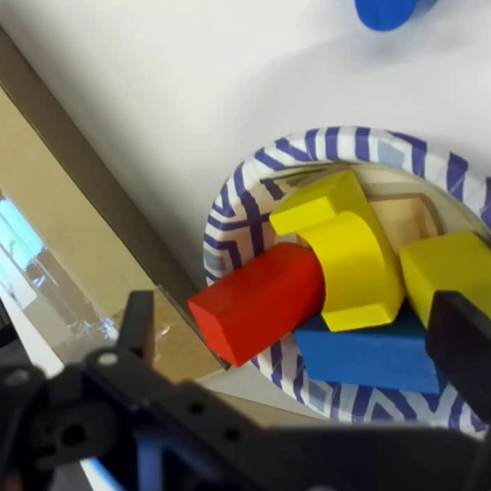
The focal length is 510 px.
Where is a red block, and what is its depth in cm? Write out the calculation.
Position in the image: (249, 310)
Endpoints: (204, 338), (319, 266)
Size in the image = √((319 − 204)² + (338 − 266)²) = 136 px
Actual size ≈ 6.2 cm
Distance = focal length × actual size / size in the image = 510 × 6.2 / 136 = 23.2 cm
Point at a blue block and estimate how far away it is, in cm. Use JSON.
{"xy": [376, 356], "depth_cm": 21.7}
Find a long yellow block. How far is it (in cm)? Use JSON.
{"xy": [450, 262], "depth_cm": 19.4}
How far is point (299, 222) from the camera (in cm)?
21.2
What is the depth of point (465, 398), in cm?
13.9
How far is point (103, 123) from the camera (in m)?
0.301
